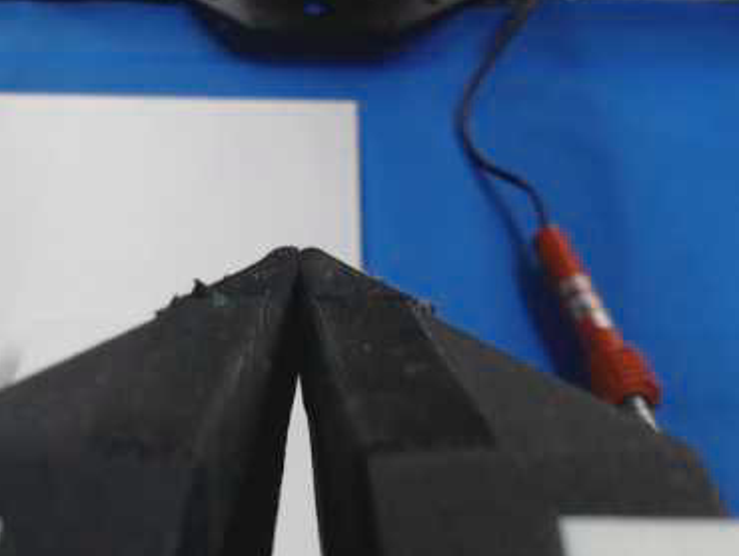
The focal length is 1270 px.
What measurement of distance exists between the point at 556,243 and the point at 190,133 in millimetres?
190

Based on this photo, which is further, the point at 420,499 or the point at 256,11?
the point at 256,11

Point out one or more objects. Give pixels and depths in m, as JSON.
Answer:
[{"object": "soldering iron", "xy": [586, 317], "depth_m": 0.500}]

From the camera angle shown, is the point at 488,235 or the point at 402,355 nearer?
the point at 402,355

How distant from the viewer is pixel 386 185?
59.2cm

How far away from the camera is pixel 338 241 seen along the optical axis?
54.9 centimetres

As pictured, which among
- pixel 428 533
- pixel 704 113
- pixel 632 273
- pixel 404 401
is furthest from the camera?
pixel 704 113

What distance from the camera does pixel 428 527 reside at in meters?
0.07

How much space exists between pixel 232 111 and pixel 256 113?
12mm

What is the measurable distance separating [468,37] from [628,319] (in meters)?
0.24

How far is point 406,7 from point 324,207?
18.0cm

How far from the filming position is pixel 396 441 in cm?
8.3

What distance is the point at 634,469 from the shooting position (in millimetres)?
76

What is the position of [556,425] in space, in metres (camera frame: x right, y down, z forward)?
(0.013, 0.010, 0.087)

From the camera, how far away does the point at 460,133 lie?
24.81 inches

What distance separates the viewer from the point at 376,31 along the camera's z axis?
2.229 feet

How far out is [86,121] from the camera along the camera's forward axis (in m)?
0.62

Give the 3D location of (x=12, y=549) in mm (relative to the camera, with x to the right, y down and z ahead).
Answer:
(-19, 15, 68)
